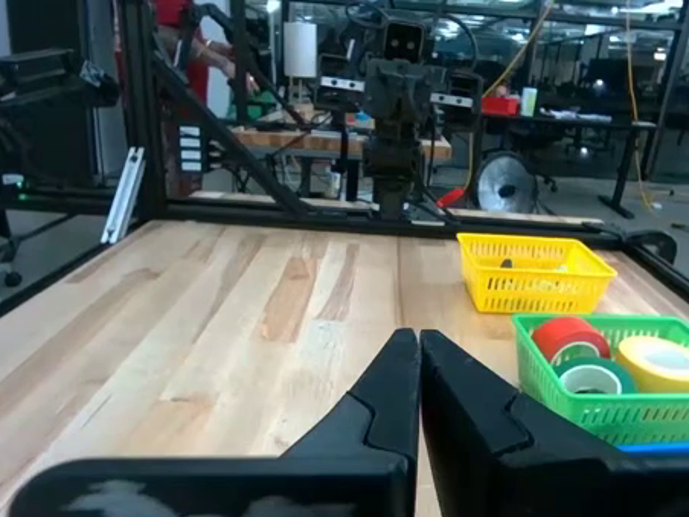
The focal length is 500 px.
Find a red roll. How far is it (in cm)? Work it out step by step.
Pixel: (564, 334)
Edge pixels: (535, 344), (601, 335)
Apparent size = √((601 − 535)² + (344 − 335)²) = 67 px
Real size ≈ 5.0 cm
Distance = focal length × real size ÷ apparent size = 500 × 5.0 ÷ 67 = 37.3 cm
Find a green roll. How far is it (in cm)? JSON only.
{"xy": [592, 374], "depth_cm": 36.4}
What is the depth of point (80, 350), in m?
0.414
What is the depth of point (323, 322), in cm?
49.1
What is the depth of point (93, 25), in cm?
348.1
